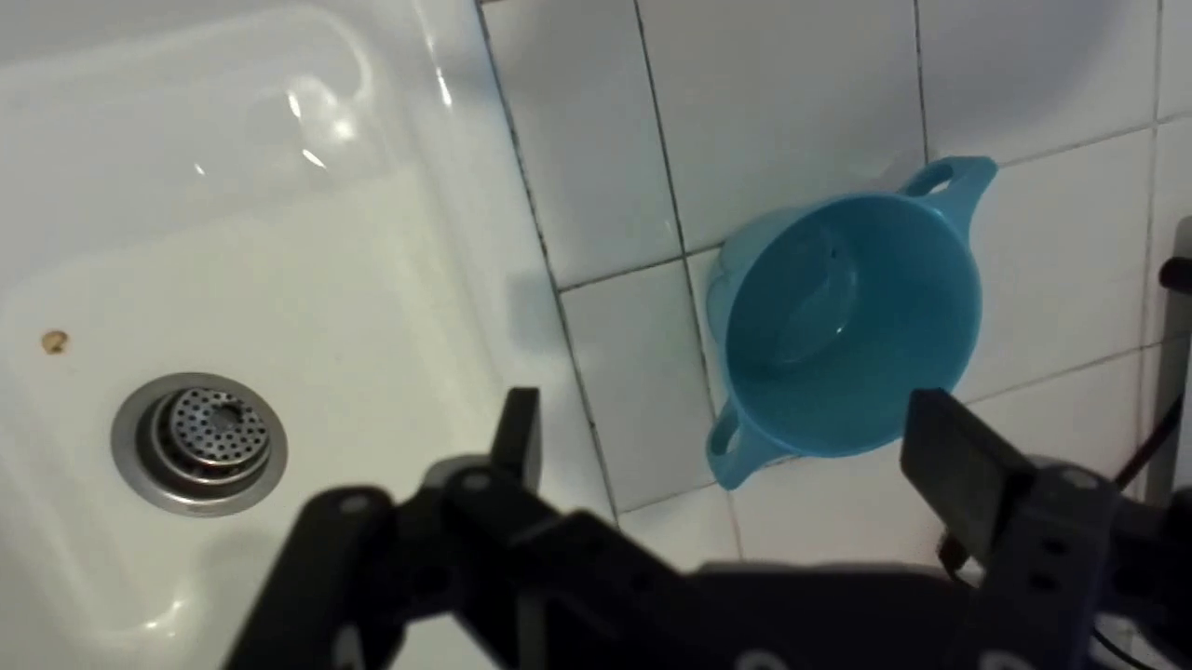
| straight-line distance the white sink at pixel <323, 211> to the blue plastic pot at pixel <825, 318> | 31.8 centimeters |
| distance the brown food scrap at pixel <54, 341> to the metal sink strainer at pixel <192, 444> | 10.5 centimeters |
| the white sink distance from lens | 43.9 centimeters |
